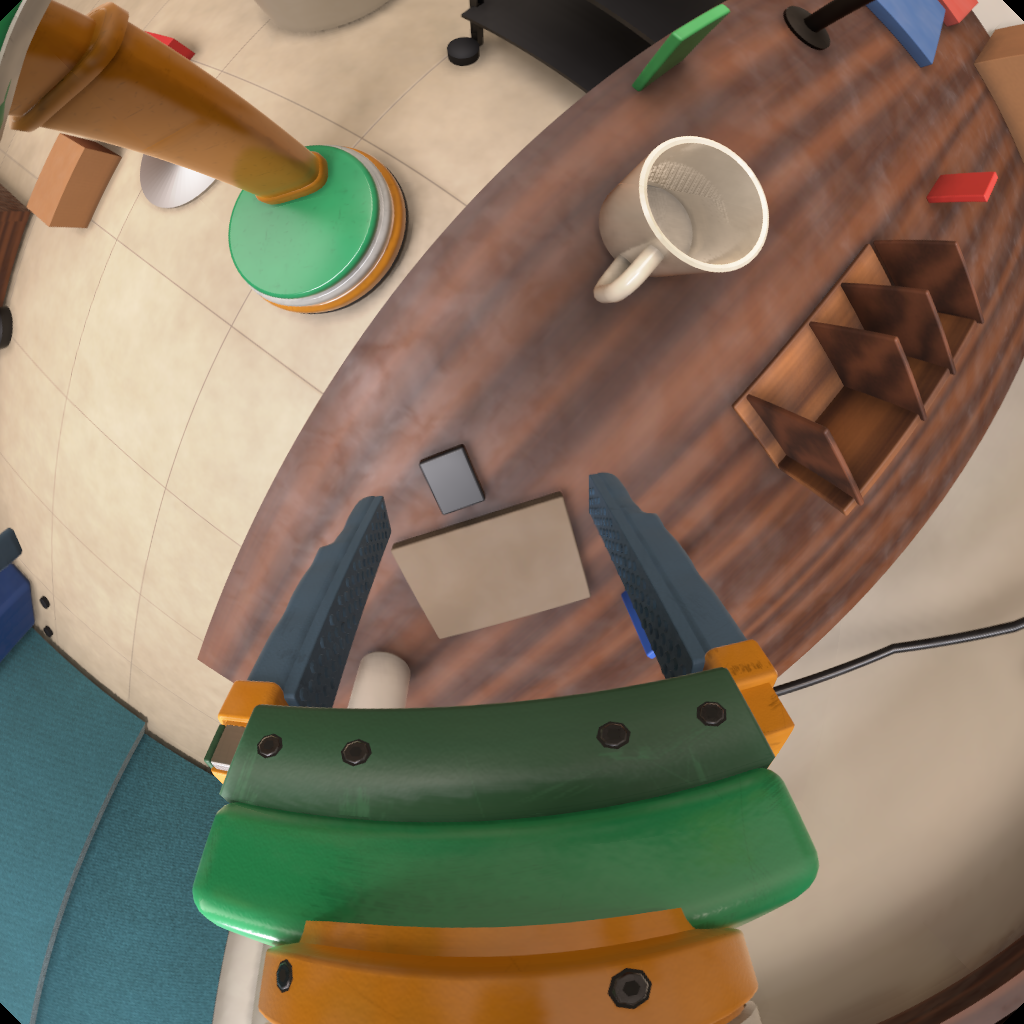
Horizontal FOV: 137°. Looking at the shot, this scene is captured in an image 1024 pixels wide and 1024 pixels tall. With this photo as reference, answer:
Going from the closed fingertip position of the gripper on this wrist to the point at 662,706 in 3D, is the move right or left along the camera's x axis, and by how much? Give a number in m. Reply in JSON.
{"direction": "right", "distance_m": 0.032}

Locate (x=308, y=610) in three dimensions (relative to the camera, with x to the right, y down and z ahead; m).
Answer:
(-0.052, 0.025, 0.099)

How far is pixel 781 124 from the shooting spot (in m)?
0.190

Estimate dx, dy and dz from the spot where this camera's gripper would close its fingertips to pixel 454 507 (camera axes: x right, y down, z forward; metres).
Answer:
(-0.033, 0.000, 0.145)

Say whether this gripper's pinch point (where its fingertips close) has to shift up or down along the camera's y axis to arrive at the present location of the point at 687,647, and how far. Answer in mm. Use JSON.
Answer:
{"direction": "down", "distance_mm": 31}

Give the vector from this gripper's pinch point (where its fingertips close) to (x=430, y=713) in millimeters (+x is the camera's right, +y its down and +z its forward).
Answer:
(-3, 34, -109)

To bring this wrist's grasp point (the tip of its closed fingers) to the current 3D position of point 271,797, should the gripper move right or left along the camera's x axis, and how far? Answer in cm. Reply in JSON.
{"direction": "left", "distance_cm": 2.4}

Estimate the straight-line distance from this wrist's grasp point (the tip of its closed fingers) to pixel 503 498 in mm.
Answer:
155

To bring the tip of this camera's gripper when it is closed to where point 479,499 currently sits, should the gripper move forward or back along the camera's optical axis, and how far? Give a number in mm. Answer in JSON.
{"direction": "forward", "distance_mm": 143}

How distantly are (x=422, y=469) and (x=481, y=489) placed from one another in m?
0.045

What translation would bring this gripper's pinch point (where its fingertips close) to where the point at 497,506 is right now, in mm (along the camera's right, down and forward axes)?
(-1, -1, 158)

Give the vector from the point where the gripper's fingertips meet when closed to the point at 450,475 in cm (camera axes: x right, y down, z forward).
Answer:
(-3.4, -2.3, 13.4)

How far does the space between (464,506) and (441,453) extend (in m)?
0.043

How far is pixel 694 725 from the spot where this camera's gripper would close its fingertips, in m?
0.126

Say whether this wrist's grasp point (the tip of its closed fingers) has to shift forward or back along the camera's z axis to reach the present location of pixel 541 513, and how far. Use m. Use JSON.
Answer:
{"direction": "forward", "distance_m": 0.149}

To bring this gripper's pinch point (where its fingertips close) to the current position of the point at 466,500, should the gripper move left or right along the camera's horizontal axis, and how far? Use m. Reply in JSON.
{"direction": "left", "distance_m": 0.023}

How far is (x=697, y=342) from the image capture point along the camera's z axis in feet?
0.905

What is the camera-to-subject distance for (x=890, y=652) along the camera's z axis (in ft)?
1.350

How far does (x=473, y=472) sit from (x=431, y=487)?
33mm

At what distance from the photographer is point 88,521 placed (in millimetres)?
1108
